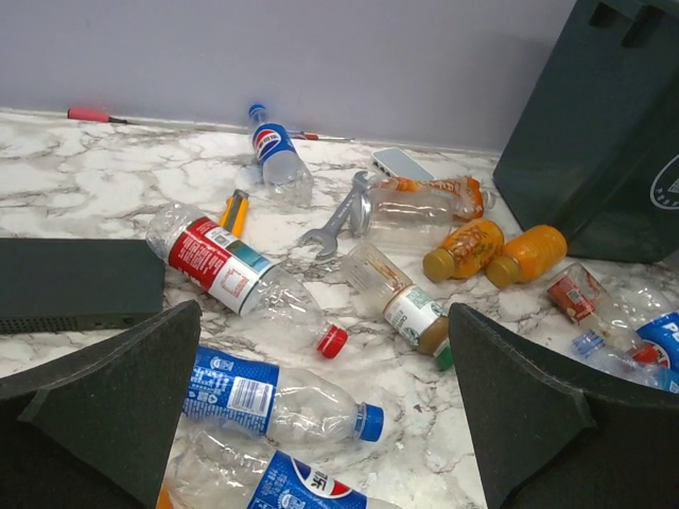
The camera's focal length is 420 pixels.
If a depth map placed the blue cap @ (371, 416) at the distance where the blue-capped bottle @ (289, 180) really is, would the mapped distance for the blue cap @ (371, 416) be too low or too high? too high
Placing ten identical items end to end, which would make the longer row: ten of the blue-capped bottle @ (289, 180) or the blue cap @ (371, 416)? the blue-capped bottle
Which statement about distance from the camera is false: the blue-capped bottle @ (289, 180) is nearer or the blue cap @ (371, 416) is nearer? the blue-capped bottle is nearer
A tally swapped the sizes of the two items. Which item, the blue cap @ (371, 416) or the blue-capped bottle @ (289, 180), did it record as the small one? the blue-capped bottle
